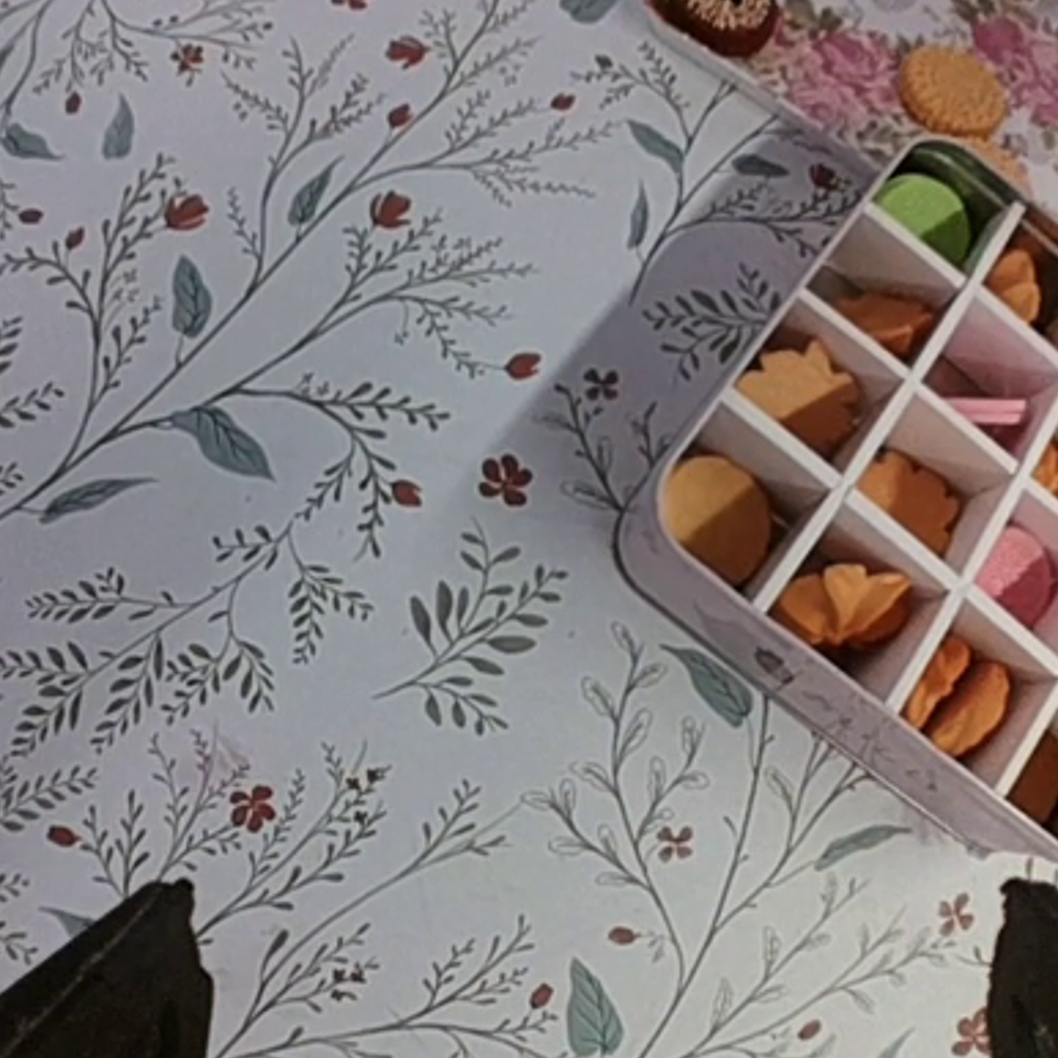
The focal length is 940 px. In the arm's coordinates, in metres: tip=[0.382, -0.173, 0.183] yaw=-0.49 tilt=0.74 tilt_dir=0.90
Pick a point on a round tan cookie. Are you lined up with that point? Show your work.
Round tan cookie: pixel (952, 91)
Spot straight below the gripper: (502, 816)
Error right in the image ≈ 0.176 m
Error up in the image ≈ 0.274 m
Image right, in the arm's axes = (cos(yaw), sin(yaw)) = (cos(-0.49), sin(-0.49)) = (0.882, -0.471)
Image up, in the arm's axes = (-sin(yaw), cos(yaw)) = (0.471, 0.882)
Move = error right × image right + error up × image up = 0.176 × (0.882, -0.471) + 0.274 × (0.471, 0.882) = (0.284, 0.159) m
Goal = tip + move = (0.382, -0.173) + (0.284, 0.159) = (0.666, -0.014) m
Distance to move = √(0.284² + 0.159²) = 0.325 m
Lined up (within 0.02 m)? 0.325 ≥ 0.02, so no
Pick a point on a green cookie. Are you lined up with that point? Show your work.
Green cookie: pixel (916, 201)
Spot straight below the gripper: (502, 816)
Error right in the image ≈ 0.137 m
Error up in the image ≈ 0.201 m
Image right, in the arm's axes = (cos(yaw), sin(yaw)) = (cos(-0.49), sin(-0.49)) = (0.882, -0.471)
Image up, in the arm's axes = (-sin(yaw), cos(yaw)) = (0.471, 0.882)
Move = error right × image right + error up × image up = 0.137 × (0.882, -0.471) + 0.201 × (0.471, 0.882) = (0.216, 0.113) m
Goal = tip + move = (0.382, -0.173) + (0.216, 0.113) = (0.598, -0.060) m
Distance to move = √(0.216² + 0.113²) = 0.244 m
Lined up (within 0.02 m)? 0.244 ≥ 0.02, so no
